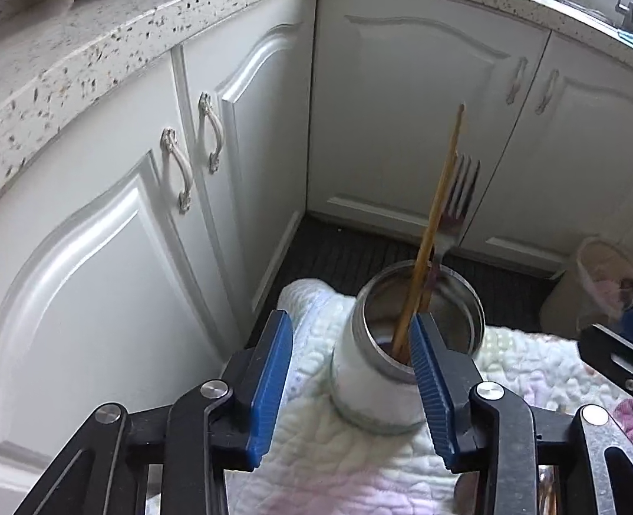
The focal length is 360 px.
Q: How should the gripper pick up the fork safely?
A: Grip it by the handle, away from the tines, and lift it slowly upward.
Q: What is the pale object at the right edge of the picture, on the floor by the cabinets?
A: It looks like a small open bin or bucket.
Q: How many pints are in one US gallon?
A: Eight pints
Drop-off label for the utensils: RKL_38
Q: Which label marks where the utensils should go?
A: The utensils should go to RKL_38.
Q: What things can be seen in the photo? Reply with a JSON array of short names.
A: ["cabinets", "cabinet handles", "speckled countertop", "cylindrical container", "fork", "wooden stick", "quilted cloth", "bin", "gripper jaws"]
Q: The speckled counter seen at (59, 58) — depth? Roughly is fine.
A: 155 mm from the camera.
